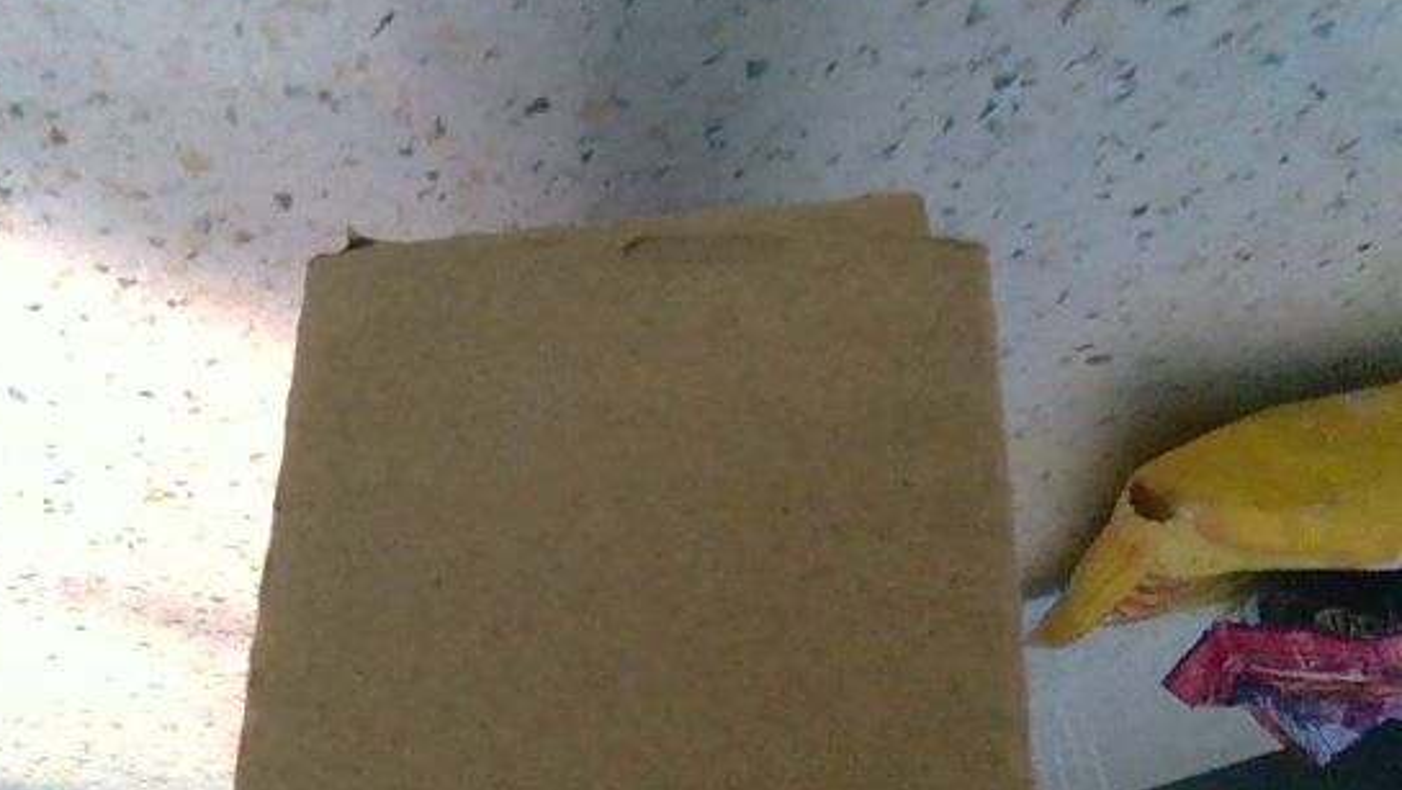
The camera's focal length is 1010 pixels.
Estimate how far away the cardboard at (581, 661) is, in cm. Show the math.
Actual size: about 5.3 cm
Endpoints: (250, 661), (1022, 661)
Size in the image = 1022 - 250 = 772 px
Distance = focal length * actual size / size in the image = 1010 * 5.3 / 772 = 6.9 cm
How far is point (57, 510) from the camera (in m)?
0.20
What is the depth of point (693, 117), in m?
0.12
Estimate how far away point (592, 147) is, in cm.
12.8
